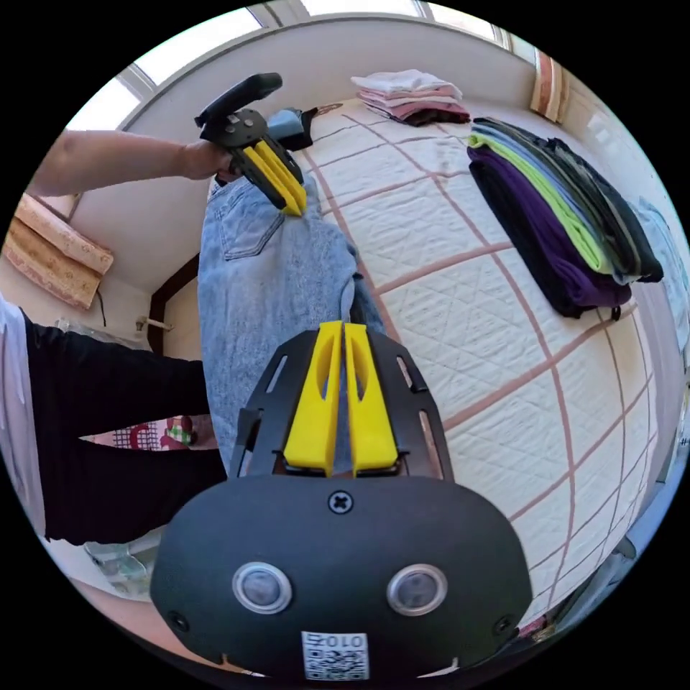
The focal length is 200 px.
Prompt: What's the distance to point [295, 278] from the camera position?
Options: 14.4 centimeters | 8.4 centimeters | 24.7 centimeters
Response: 24.7 centimeters

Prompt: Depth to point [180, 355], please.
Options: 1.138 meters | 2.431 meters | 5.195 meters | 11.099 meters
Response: 1.138 meters

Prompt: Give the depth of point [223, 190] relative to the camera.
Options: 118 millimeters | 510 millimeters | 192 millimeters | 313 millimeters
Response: 313 millimeters

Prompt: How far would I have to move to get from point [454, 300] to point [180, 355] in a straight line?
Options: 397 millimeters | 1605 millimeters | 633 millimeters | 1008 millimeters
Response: 1605 millimeters

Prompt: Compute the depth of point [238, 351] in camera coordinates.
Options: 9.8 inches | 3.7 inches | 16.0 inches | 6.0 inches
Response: 9.8 inches

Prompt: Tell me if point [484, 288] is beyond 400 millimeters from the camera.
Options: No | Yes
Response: No

